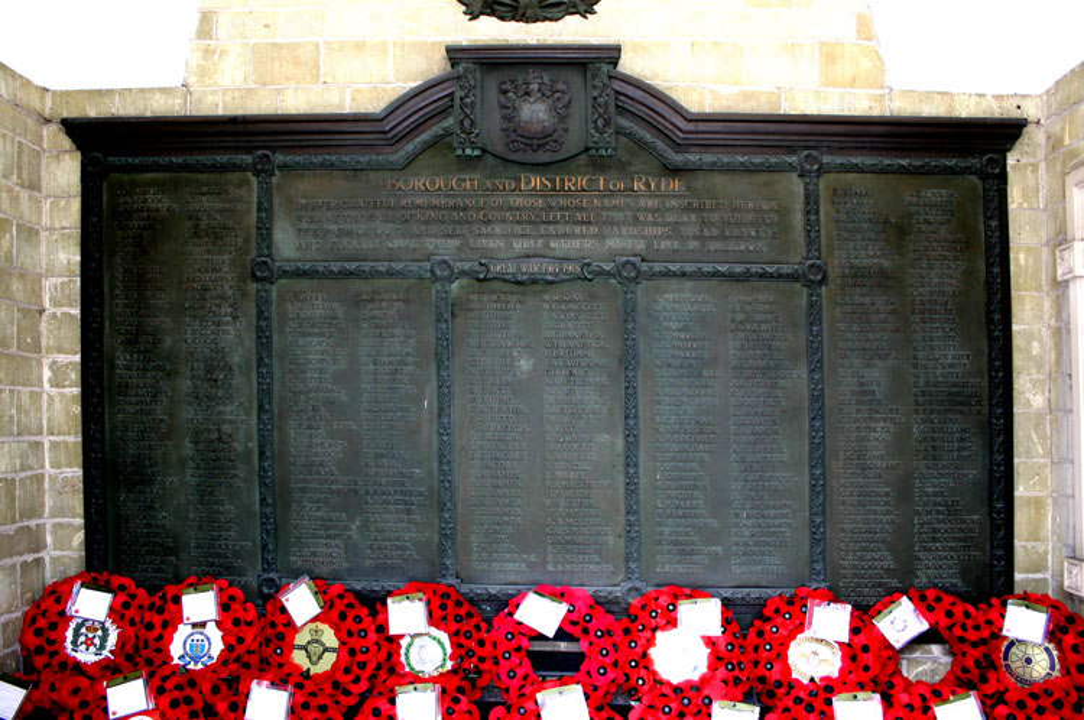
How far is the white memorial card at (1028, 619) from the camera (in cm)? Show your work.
Edge pixels: (1004, 618), (1048, 626)
Physical size ~ 26.7 cm
Size in pixels = sqrt((1048 - 1004)**2 + (626 - 618)**2) = 45 px
Focal length ~ 730 px
Depth = focal length * physical size / size in pixels = 730 * 26.7 / 45 = 433.1 cm
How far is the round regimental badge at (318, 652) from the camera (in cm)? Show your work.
Edge pixels: (311, 622), (311, 676)
Physical size ~ 32.4 cm
Size in pixels = 676 - 622 = 54 px
Depth = focal length * physical size / size in pixels = 730 * 32.4 / 54 = 438.0 cm
